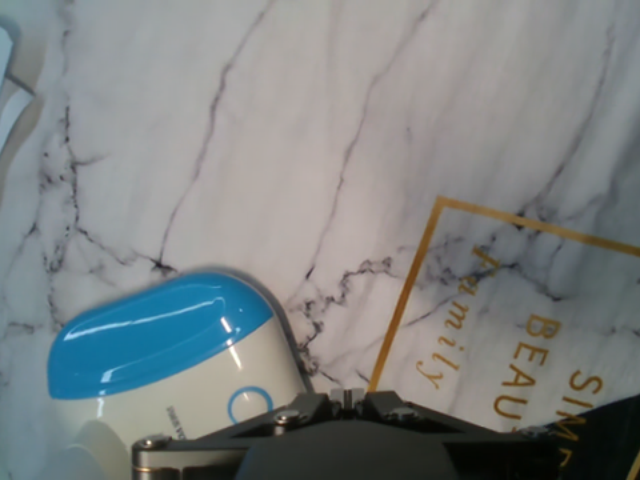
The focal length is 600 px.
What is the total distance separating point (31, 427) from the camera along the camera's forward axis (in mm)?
431

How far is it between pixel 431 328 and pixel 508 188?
0.322 feet

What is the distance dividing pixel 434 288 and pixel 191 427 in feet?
0.557

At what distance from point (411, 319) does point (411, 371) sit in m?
0.034

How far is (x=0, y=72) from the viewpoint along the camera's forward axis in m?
0.380

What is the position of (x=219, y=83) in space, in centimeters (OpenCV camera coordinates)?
(-6.1, -9.5, 37.0)

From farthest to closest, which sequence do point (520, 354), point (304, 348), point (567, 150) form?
1. point (304, 348)
2. point (520, 354)
3. point (567, 150)

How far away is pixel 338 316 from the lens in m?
0.381

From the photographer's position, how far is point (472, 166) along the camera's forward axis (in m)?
0.351

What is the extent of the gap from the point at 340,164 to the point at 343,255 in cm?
5.6

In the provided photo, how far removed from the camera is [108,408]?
0.381m

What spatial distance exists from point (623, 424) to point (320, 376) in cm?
18.9

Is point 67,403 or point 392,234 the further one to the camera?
point 67,403

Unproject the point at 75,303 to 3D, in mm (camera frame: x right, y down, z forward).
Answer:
(-161, 42, 411)

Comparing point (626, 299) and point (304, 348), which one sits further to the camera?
point (304, 348)

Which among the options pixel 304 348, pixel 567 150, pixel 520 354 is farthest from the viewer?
pixel 304 348

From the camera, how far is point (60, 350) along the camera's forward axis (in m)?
0.391

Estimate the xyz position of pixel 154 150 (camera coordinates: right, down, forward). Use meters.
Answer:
(-0.103, -0.056, 0.384)

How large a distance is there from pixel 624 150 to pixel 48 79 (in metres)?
0.350

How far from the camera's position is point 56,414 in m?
0.402

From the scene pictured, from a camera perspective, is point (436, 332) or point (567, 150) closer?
point (567, 150)

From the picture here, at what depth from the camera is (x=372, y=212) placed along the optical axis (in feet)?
1.202

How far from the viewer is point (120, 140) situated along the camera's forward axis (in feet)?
1.269
